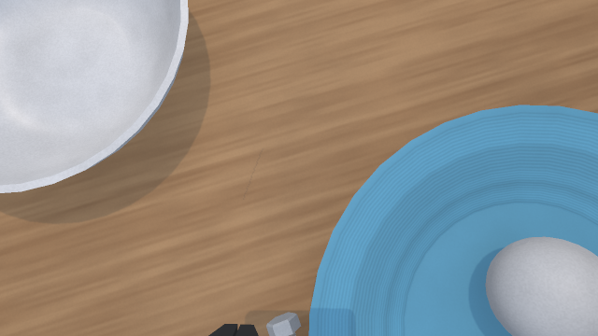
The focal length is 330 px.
From the camera's point of view, is the bulb @ 545,289 or the bowl @ 80,81 farther away?

the bowl

The surface at 140,203 — depth, in inches?

roughly 6.3 inches

What's the front-to-back distance from the surface at 535,331 to the surface at 78,272, relative to the camera, in inches?

roughly 1.6 inches

Camera-to-surface at 88,132 range, in inches?

roughly 6.3 inches

How far from the bowl @ 80,81 is the surface at 571,138, in inches?

roughly 9.1 inches

